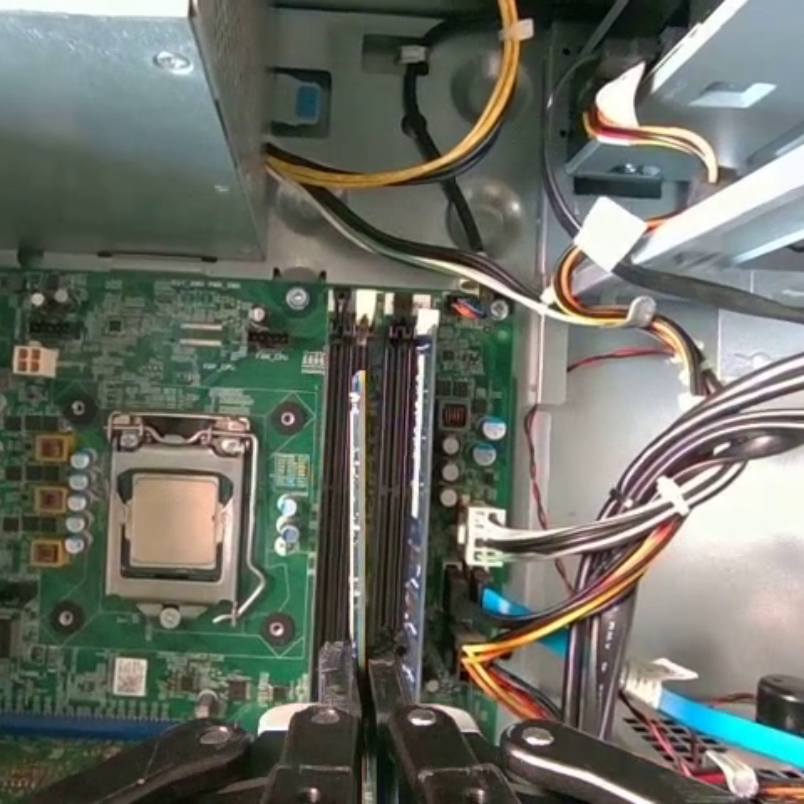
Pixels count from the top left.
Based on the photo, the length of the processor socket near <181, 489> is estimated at 7.0 centimeters.
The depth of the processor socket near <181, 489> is 23.2 centimeters.
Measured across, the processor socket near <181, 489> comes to 5.0 centimeters.
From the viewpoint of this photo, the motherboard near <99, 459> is 23.5 centimeters away.
